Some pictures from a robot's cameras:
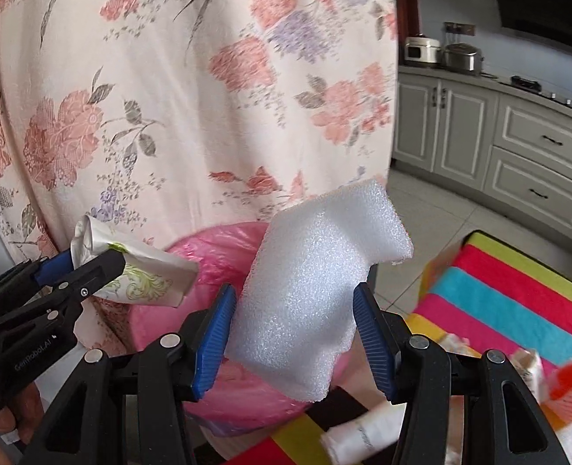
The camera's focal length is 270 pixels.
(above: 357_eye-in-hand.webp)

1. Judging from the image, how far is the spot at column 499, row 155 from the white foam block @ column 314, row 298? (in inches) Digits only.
65.4
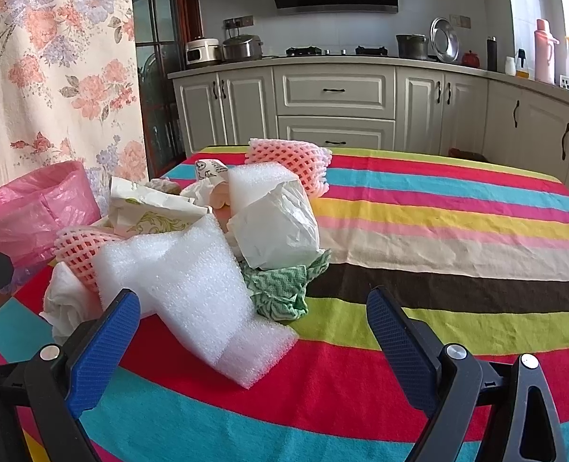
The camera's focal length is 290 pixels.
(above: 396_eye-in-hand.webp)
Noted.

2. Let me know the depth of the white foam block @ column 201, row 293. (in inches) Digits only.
6.4
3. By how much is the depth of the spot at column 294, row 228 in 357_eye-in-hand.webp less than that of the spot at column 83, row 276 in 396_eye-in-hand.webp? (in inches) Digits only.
2.9
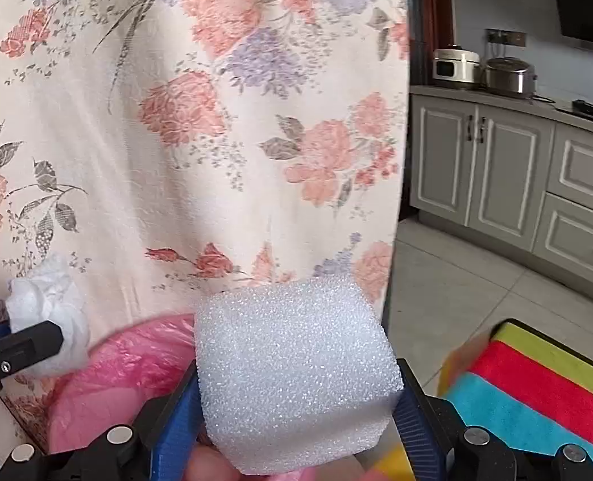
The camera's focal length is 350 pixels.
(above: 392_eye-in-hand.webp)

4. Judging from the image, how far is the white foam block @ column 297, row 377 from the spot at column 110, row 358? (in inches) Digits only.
11.8
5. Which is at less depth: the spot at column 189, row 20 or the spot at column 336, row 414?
spot at column 336, row 414
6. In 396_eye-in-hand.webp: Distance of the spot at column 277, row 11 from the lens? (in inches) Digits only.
70.1
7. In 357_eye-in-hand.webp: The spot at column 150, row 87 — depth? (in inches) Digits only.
9.7
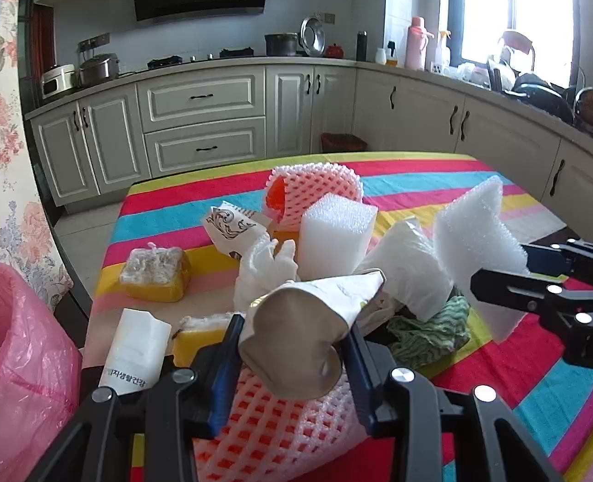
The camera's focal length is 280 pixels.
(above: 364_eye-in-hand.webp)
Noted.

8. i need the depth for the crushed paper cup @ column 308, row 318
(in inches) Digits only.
3.7
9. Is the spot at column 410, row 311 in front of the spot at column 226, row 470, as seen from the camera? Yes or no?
No
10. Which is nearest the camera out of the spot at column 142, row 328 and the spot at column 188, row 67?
spot at column 142, row 328
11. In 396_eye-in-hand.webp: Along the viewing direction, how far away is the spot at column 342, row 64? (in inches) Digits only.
57.9
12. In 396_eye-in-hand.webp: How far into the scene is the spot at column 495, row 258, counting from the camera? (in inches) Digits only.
9.9
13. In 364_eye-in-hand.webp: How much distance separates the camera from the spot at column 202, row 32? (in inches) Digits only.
60.3
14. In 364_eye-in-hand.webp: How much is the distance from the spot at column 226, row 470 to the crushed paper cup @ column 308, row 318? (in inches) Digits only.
2.9
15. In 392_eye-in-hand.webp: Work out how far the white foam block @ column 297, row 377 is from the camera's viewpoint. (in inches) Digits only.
3.9
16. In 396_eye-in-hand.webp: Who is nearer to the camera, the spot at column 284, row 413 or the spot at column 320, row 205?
spot at column 284, row 413
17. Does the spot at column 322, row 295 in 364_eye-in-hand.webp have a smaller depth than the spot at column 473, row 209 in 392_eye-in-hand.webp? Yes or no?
Yes
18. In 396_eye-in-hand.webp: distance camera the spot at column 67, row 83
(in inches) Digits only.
17.8
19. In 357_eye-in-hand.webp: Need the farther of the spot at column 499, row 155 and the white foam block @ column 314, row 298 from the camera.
spot at column 499, row 155
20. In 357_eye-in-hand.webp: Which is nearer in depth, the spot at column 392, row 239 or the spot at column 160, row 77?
spot at column 392, row 239
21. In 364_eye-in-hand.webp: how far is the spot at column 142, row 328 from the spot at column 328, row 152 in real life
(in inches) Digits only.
64.2
